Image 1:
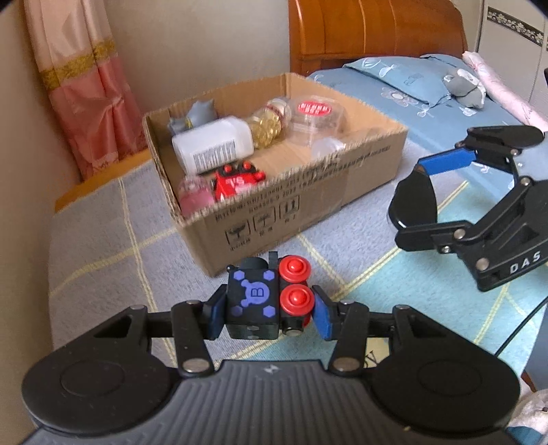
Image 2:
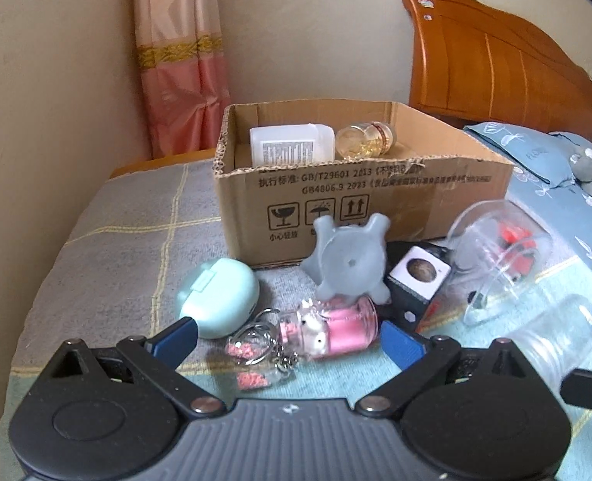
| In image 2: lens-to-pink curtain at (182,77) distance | 23.0 inches |
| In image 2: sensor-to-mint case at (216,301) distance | 6.2 inches |
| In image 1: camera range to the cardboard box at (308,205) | 8.8 inches |
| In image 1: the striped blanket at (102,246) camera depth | 9.6 inches |
